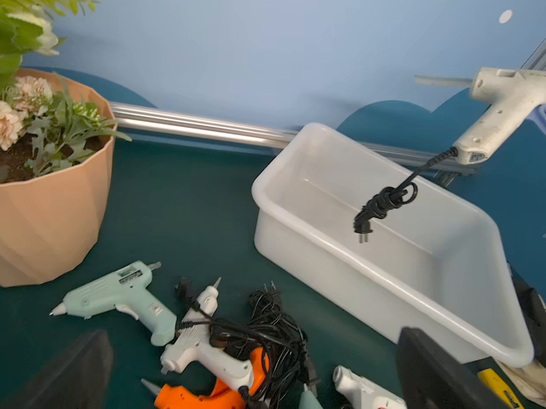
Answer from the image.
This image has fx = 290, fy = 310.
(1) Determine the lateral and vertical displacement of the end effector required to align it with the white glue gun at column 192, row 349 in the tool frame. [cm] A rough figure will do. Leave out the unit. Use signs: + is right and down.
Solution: -7, 23
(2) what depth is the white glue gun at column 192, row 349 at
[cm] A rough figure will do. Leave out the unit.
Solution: 32
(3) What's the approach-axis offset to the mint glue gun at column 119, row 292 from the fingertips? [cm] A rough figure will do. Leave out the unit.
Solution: 18
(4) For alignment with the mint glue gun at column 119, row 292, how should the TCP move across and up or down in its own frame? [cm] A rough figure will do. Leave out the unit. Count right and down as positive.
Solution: -16, 19
